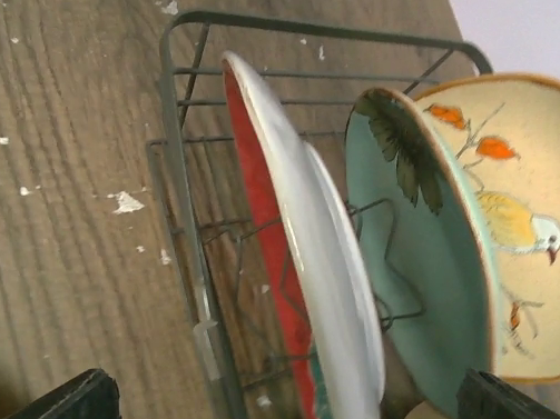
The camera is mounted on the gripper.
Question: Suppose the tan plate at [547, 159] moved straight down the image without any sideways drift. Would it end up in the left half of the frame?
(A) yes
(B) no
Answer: B

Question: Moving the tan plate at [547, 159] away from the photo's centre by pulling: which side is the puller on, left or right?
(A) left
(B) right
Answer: B

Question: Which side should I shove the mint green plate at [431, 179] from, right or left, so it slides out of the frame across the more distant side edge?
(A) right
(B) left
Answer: A

